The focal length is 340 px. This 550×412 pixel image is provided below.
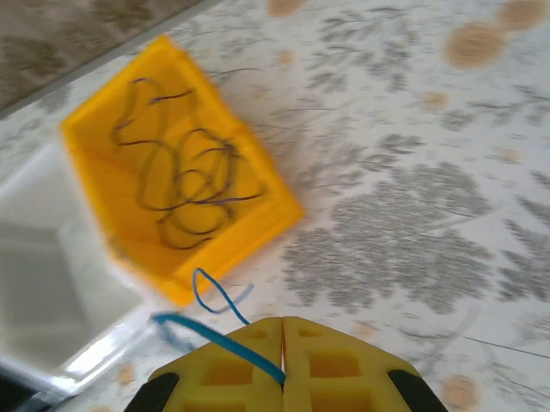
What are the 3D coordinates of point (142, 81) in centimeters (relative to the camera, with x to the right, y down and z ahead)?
(-11.2, -10.4, 27.7)

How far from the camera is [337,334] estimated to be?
3.13 inches

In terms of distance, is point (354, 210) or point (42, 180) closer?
point (354, 210)

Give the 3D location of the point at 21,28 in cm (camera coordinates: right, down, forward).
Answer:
(-29.8, -20.6, 38.6)

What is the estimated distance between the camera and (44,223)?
33.7 centimetres

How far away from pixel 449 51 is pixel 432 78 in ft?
0.084

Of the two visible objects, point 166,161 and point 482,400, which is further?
point 166,161

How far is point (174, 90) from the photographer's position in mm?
302

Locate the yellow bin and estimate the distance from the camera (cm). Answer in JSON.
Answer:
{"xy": [258, 225], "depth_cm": 24.0}

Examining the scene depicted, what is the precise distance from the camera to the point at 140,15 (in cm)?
40.0

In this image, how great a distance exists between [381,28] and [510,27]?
0.317ft

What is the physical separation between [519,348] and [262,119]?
25.5 centimetres

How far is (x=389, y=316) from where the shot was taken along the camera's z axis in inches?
9.16

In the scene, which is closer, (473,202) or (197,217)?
(473,202)

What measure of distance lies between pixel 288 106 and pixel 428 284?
0.610 ft

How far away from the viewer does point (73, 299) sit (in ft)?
1.053

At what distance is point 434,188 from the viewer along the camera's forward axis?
0.243 metres

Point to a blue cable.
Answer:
[215,340]

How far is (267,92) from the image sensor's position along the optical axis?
313 millimetres
